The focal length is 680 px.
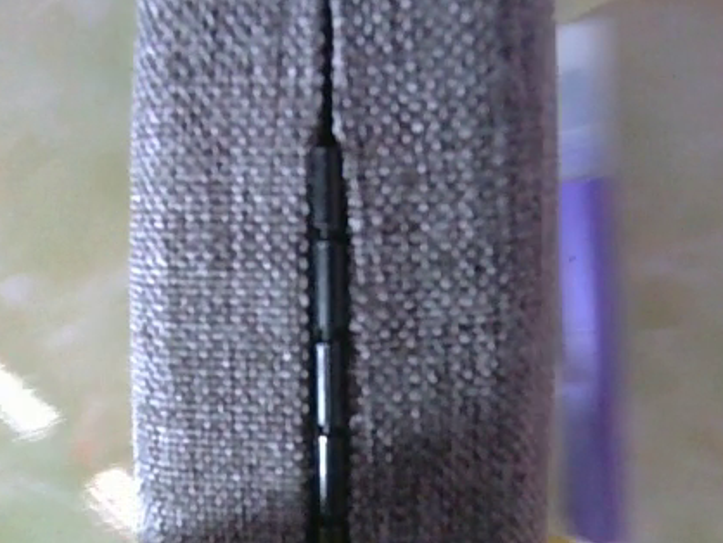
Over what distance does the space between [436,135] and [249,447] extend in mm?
30

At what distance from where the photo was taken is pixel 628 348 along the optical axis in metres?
0.182

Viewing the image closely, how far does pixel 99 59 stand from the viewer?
15.7cm

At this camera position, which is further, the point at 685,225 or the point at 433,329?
the point at 685,225

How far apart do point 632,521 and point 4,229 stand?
180 millimetres

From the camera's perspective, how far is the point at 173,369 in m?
0.056

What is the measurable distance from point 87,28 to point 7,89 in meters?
0.023

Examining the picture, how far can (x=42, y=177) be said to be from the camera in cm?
15.7

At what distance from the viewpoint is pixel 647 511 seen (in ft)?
0.614

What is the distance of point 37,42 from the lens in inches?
6.08

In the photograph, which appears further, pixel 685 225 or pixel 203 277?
pixel 685 225

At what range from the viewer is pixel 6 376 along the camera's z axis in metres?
0.159

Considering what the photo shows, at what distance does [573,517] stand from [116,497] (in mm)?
119

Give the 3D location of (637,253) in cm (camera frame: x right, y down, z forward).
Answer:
(7.2, -0.5, 18.0)

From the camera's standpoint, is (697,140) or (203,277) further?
(697,140)

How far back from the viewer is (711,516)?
19.1cm

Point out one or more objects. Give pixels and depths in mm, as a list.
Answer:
- grey woven pouch (237, 332): 56 mm

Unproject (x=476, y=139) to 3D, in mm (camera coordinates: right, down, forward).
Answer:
(9, -11, 56)
